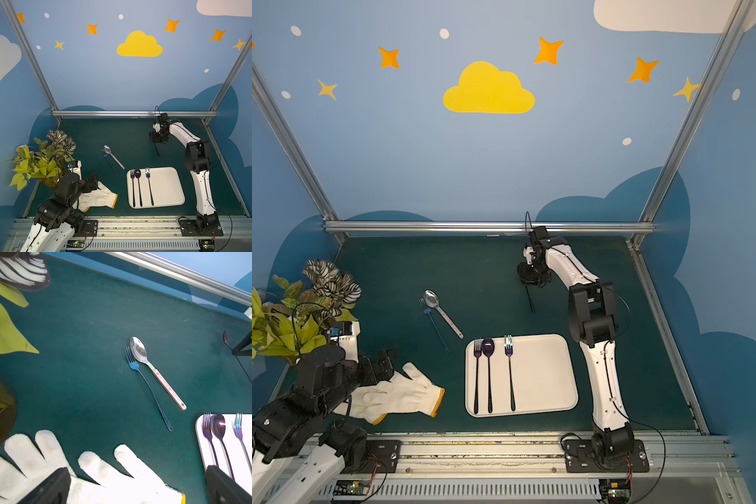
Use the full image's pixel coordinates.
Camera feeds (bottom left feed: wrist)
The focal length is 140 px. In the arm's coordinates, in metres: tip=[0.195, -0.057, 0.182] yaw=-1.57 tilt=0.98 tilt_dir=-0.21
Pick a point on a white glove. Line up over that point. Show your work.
White glove: at (91, 470)
Going straight down, the gripper lands at: (108, 464)
Gap right in the image: about -0.027 m
Gap up in the image: about -0.007 m
Image right, in the arm's axes = (cos(yaw), sin(yaw)) = (cos(-1.57), sin(-1.57)) = (0.001, -1.000)
Image up, in the arm's axes = (-sin(yaw), cos(yaw)) = (1.000, 0.001)
Move = gap right * image right + gap up * image up = -0.027 * (0.001, -1.000) + (-0.007) * (1.000, 0.001) = (-0.007, 0.027) m
Goal = tip + move = (0.195, -0.057) + (-0.007, 0.027) = (0.188, -0.030) m
Distance to move = sqrt((-0.007)^2 + 0.027^2) = 0.028 m
Lined up before the move (within 0.02 m)? 0.028 >= 0.02, so no
